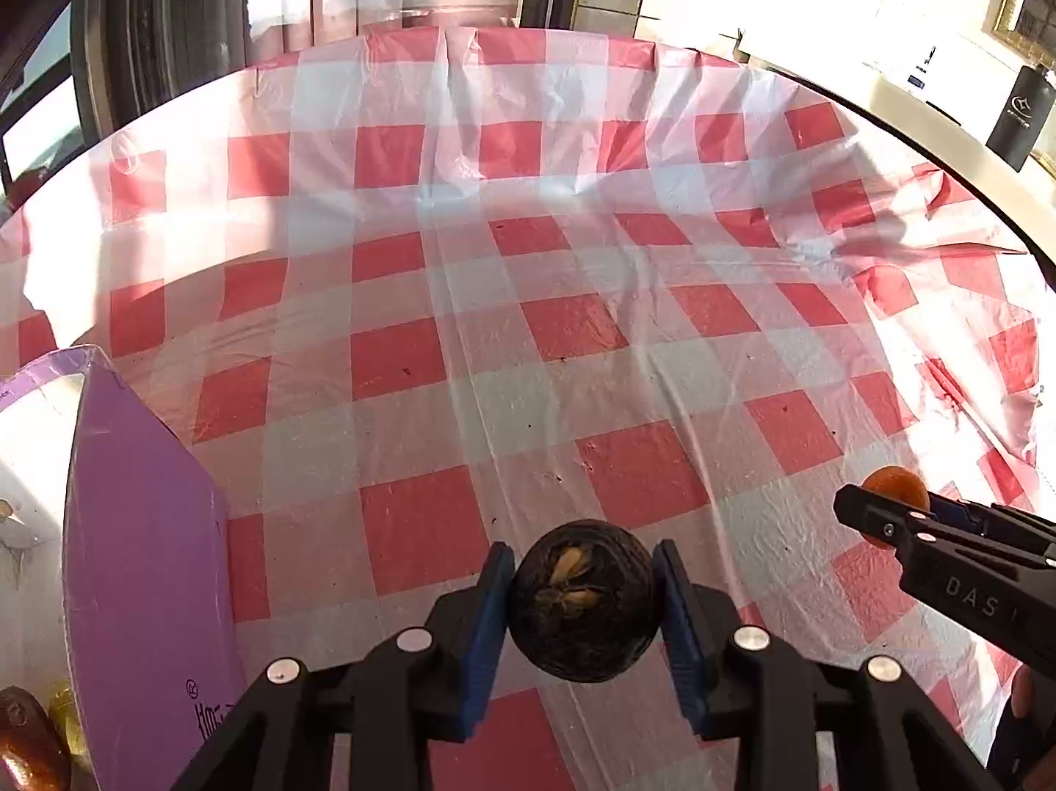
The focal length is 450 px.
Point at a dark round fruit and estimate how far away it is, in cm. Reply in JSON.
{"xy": [584, 604], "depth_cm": 9.8}
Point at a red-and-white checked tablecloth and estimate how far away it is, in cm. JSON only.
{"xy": [515, 292], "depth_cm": 29.5}
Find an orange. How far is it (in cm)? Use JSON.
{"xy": [893, 488], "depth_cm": 15.7}
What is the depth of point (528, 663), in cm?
17.6
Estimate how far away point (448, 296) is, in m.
0.285
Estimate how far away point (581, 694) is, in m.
0.171
